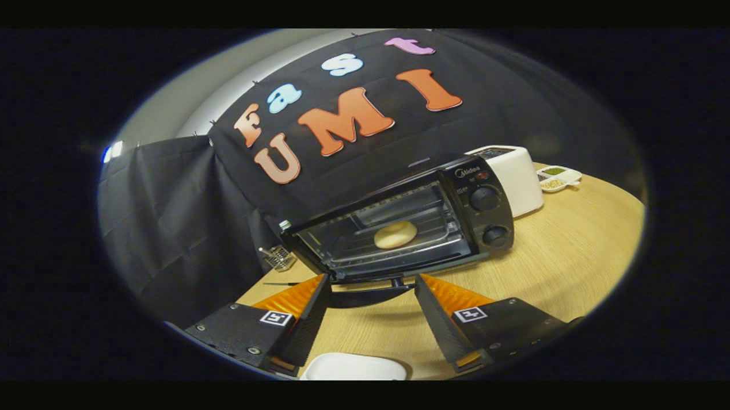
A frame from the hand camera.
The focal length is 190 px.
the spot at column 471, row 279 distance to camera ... 227 millimetres
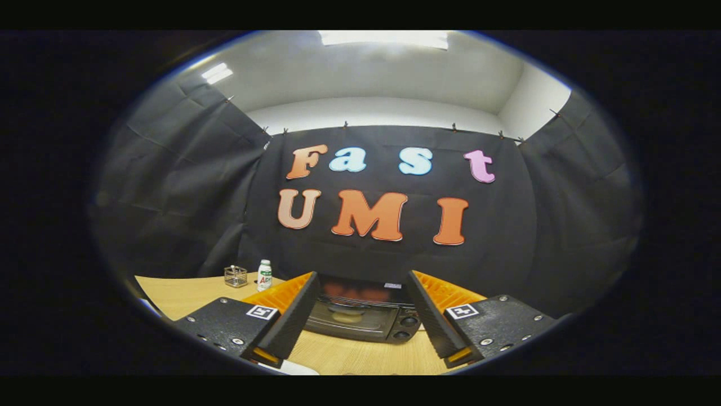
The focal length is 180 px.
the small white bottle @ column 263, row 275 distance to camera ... 564 millimetres
